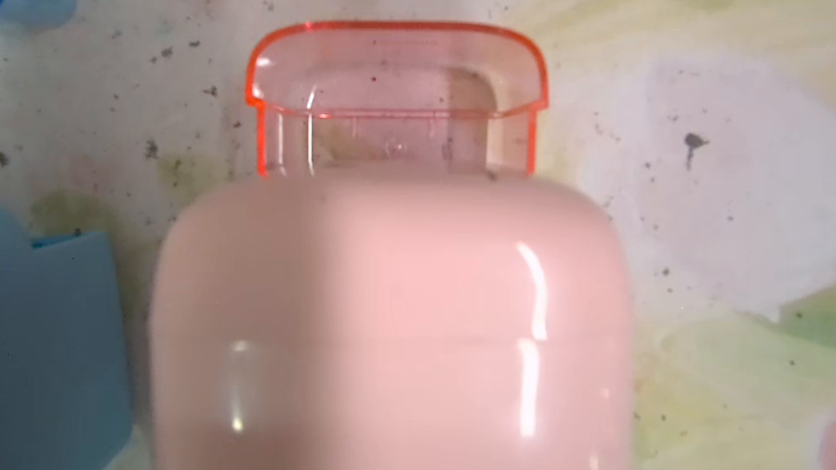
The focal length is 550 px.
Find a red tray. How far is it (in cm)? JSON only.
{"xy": [394, 97], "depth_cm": 13.3}
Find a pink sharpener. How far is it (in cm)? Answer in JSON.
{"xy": [390, 407], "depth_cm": 5.4}
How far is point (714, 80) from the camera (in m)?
0.131
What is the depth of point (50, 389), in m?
0.103
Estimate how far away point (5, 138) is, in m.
0.136
